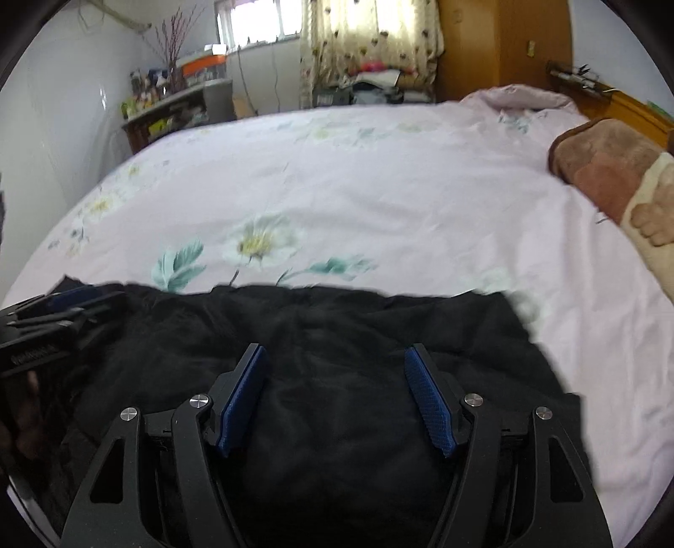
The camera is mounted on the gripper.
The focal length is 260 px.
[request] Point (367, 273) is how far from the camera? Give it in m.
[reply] 0.228 meters.
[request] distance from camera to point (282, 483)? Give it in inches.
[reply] 2.8 inches.
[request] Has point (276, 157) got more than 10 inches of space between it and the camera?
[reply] Yes.
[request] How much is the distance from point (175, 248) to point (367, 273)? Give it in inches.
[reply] 9.2 inches.
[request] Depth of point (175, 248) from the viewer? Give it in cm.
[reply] 27.4 centimeters.
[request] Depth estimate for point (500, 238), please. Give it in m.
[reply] 0.246 meters.
